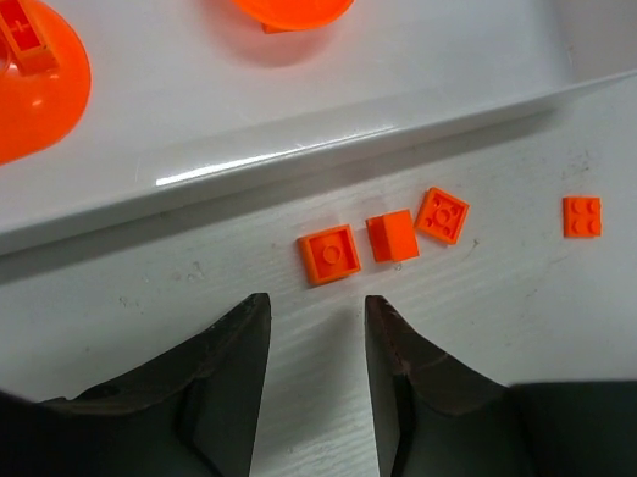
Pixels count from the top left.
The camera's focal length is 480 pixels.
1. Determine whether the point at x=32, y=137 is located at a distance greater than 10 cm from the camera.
yes
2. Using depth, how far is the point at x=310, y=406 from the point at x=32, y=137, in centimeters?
11.5 cm
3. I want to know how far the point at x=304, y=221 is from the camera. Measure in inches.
6.3 in
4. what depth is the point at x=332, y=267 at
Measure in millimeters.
156 mm
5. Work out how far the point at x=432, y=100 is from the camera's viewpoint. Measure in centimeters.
17.2 cm
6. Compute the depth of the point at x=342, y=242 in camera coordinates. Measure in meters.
0.157 m
